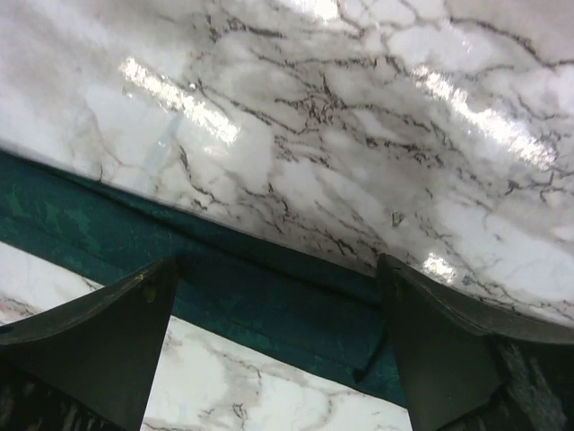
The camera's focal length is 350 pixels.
Of the point at x=540, y=272 and the point at x=52, y=393, the one sitting further away is the point at x=540, y=272.
By my estimate, the point at x=244, y=372 is 0.194 meters from the camera.
Seen from the camera, the point at x=73, y=282 lies at a depth of 0.189 meters.
The photo places the point at x=101, y=32 at a depth of 0.132 meters.
Between the point at x=235, y=276 and the point at x=517, y=118, the more distant from the lens is the point at x=235, y=276.
The segment joining the point at x=540, y=272 and the point at x=101, y=32 has a length of 0.196 meters.
